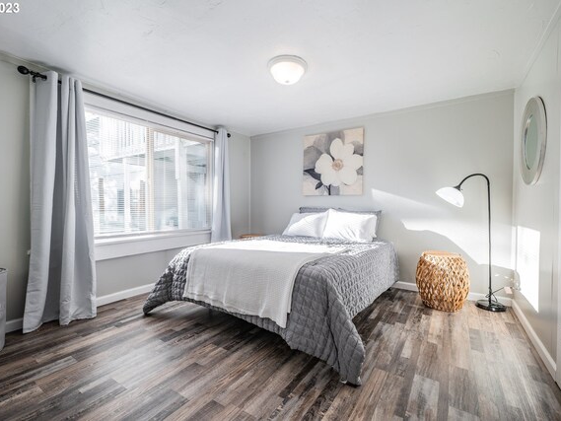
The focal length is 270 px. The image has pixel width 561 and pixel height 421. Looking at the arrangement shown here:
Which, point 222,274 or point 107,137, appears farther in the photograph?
point 107,137

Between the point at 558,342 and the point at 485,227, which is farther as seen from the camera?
the point at 485,227

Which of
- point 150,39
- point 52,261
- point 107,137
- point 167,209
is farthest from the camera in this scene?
point 167,209

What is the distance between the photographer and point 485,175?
109 inches

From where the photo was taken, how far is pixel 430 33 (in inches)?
72.0

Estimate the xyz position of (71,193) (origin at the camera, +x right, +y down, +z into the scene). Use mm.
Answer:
(-1849, -149, 2456)

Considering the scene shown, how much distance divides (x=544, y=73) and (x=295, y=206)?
9.84ft

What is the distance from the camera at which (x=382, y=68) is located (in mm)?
2314

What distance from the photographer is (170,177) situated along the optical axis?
3.55 meters

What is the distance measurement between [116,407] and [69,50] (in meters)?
2.53

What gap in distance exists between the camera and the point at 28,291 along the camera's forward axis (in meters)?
2.29

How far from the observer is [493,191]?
2.77m

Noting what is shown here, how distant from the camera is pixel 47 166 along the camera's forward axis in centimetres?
234

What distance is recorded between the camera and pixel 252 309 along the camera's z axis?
1.97m

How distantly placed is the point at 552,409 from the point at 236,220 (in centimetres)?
383

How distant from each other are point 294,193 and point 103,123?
99.6 inches

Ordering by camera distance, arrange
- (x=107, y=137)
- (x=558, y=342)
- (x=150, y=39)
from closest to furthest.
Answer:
(x=558, y=342) < (x=150, y=39) < (x=107, y=137)

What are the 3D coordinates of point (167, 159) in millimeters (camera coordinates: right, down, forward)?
(-1454, -662, 3522)

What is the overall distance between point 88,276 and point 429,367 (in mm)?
2917

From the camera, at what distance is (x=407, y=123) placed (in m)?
3.25

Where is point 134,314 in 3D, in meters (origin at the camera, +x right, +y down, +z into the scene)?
(-1.39, 0.99, 2.63)

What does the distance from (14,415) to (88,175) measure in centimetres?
188

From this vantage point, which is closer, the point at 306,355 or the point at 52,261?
the point at 306,355
